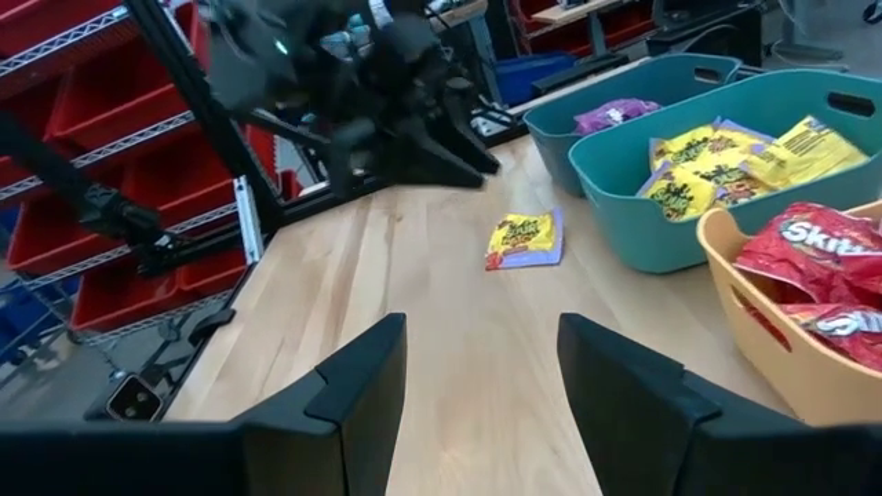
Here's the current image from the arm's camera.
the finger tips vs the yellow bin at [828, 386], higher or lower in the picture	Higher
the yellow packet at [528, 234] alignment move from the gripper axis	Right: 7.7 centimetres and down: 8.8 centimetres
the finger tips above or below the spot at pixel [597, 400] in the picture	Above
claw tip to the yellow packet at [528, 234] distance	35.4 centimetres
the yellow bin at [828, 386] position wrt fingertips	Right: 13.9 centimetres, down: 5.3 centimetres and forward: 4.6 centimetres
